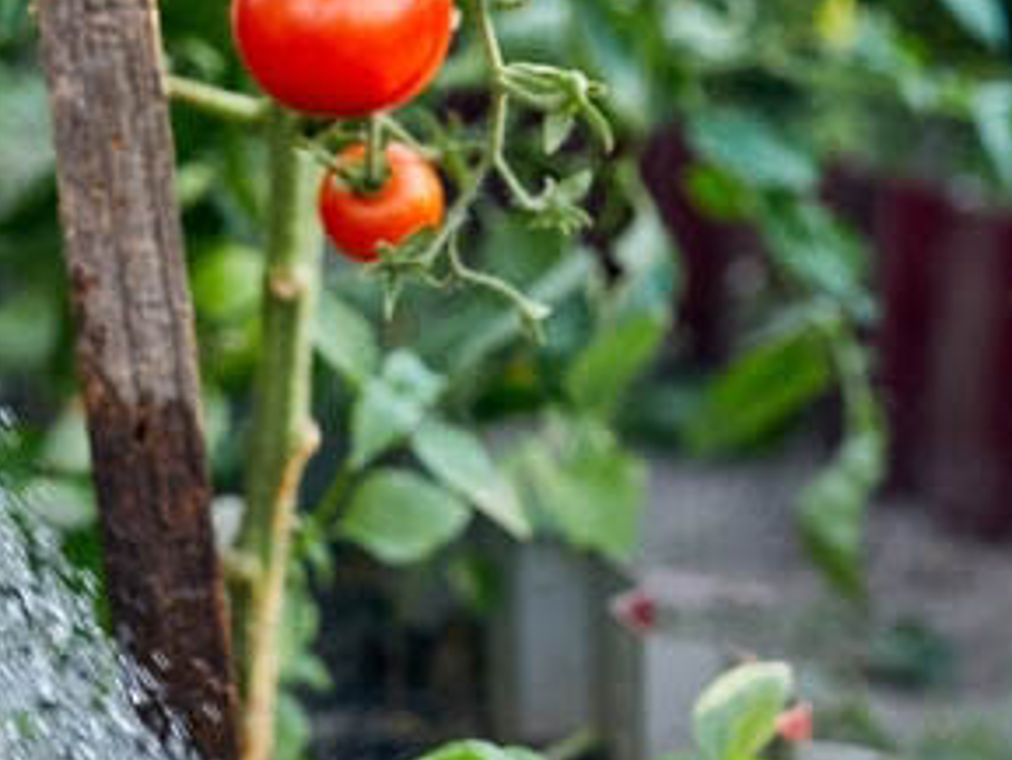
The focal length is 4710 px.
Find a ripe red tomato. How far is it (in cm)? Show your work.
Pixel: (341, 15)
Edge pixels: (232, 1), (449, 33)
Size in the image = sqrt((449 - 232)^2 + (33 - 1)^2) = 219 px
Physical size: about 5.9 cm
Distance from the camera = focal length * physical size / size in the image = 4710 * 5.9 / 219 = 126.9 cm
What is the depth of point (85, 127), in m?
1.396
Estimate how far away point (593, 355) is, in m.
1.762
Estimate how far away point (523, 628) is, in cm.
185.6
